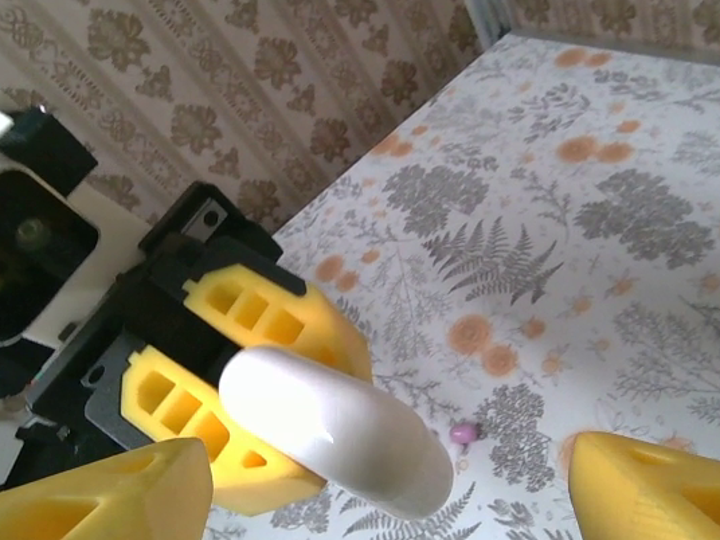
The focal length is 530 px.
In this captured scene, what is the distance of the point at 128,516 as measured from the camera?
0.07 metres

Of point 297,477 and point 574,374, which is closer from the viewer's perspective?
point 297,477

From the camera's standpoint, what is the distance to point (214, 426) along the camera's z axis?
14.5 cm

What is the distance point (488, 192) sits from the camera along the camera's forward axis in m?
0.57

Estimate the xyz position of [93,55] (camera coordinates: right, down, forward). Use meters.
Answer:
(-0.309, -0.249, 0.613)

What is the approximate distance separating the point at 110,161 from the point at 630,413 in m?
0.64

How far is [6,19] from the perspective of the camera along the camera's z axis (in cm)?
56.3

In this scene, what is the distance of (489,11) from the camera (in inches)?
31.33

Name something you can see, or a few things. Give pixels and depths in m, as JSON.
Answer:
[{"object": "tiny pinkish earbud", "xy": [464, 434], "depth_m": 0.402}]

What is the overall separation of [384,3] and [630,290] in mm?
546

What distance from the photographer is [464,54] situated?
83.4cm

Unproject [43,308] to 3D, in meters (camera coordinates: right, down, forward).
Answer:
(-0.086, 0.010, 0.145)

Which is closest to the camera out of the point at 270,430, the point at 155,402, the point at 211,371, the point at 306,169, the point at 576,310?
the point at 270,430

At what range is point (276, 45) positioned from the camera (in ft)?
2.29

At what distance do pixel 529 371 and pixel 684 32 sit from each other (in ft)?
1.48

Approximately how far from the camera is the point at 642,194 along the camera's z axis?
0.46m

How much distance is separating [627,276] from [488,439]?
0.18 m

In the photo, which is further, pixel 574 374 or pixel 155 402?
pixel 574 374
